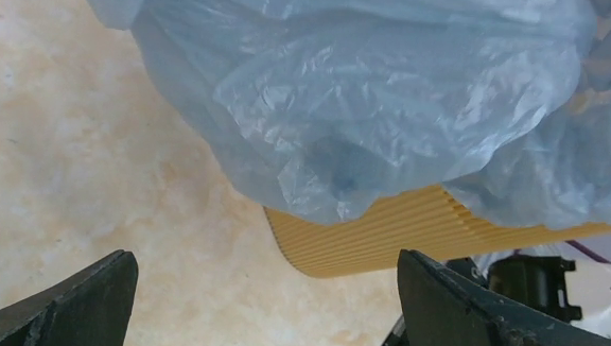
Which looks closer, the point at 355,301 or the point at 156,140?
the point at 156,140

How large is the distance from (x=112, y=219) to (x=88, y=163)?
5.0cm

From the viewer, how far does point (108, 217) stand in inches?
14.13

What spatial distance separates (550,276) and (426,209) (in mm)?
211

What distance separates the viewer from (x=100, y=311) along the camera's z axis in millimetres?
111

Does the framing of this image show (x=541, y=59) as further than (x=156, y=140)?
No

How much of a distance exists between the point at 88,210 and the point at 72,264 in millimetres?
45

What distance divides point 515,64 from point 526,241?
0.210m

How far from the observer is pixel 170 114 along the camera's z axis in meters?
0.429

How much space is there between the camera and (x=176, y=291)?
37.2 centimetres

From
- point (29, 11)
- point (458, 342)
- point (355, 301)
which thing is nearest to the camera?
point (458, 342)

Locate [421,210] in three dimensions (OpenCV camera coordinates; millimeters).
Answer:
(78, 26, 318)

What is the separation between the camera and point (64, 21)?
1.301 ft

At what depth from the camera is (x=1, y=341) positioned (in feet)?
0.231

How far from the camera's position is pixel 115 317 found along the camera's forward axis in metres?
0.122

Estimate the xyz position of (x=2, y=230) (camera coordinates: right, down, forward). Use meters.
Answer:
(-0.218, 0.041, 0.308)

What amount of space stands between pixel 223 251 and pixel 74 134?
6.37 inches

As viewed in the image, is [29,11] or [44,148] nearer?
[44,148]

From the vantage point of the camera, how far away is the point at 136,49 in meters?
0.431

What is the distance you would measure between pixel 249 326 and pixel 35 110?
0.256 metres

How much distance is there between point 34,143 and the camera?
1.128 feet

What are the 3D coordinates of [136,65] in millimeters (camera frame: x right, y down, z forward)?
(-160, -101, 425)

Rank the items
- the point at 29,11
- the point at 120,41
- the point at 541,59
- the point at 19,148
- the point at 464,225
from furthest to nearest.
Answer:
the point at 120,41, the point at 29,11, the point at 19,148, the point at 464,225, the point at 541,59
